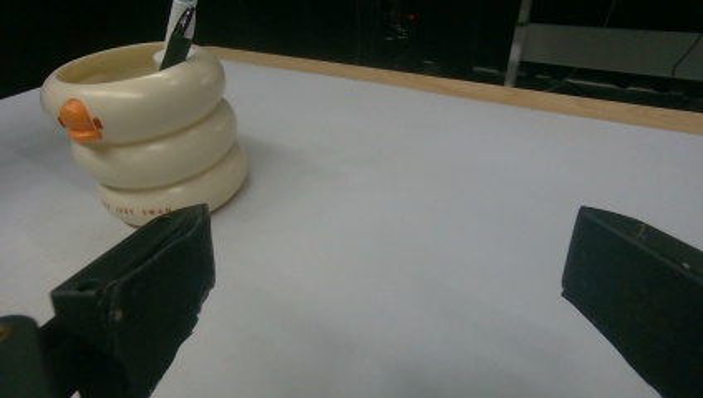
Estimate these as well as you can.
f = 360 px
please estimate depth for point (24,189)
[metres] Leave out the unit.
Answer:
0.294
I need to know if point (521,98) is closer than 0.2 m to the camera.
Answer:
No.
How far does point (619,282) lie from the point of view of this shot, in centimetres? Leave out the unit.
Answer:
7.2
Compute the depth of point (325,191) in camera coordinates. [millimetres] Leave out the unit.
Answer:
266
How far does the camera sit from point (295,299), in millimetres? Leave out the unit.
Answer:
193
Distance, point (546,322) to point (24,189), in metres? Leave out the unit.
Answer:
0.388
